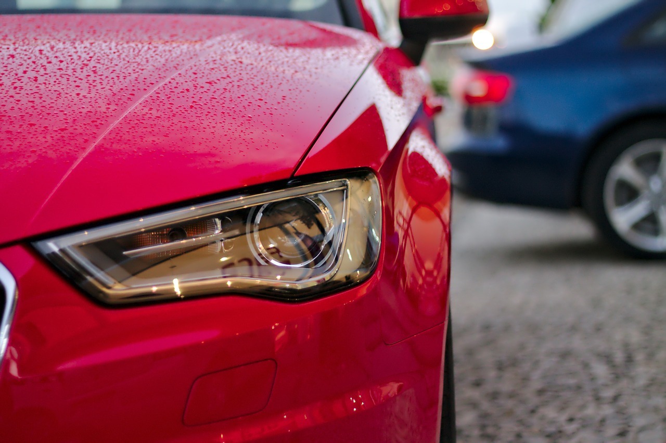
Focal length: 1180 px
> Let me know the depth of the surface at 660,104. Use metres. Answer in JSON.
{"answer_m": 4.17}
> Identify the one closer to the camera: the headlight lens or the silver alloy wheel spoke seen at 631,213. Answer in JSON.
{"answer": "headlight lens"}
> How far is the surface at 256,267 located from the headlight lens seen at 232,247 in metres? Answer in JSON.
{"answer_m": 0.05}
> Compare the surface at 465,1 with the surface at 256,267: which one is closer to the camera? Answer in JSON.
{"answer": "surface at 256,267"}
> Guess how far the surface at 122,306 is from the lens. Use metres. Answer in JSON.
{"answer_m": 1.58}
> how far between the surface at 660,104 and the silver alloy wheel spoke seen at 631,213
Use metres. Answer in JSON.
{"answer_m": 0.41}
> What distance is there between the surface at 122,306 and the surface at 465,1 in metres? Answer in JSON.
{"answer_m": 1.25}
